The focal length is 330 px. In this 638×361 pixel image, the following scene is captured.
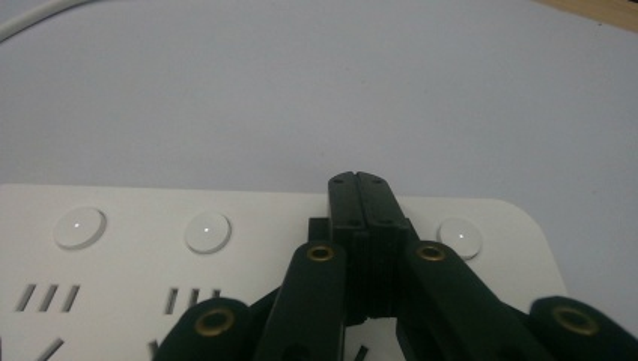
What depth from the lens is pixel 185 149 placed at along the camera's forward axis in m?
0.167

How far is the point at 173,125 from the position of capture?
0.175 m

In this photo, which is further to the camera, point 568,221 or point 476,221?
point 568,221

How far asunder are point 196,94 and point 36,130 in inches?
3.24

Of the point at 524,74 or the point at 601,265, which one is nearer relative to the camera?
the point at 601,265

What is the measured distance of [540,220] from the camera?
0.501 ft

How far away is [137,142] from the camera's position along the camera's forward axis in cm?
16.8

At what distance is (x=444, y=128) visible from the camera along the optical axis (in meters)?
0.183

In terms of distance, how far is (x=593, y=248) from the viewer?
0.146m

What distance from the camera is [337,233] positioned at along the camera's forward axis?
7.6 centimetres

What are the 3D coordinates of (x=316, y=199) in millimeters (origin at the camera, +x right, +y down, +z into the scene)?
(-1, 7, 118)

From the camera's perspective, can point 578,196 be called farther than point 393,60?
No

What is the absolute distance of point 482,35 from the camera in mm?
235

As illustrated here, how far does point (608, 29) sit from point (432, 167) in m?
0.210

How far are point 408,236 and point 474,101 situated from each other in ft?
0.502

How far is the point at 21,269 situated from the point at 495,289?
149mm

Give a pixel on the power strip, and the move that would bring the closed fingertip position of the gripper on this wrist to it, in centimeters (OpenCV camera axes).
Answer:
(151, 248), offset (-6.4, 1.6, -0.6)

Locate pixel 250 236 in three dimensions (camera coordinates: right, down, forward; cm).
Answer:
(-2.3, 1.9, 11.1)
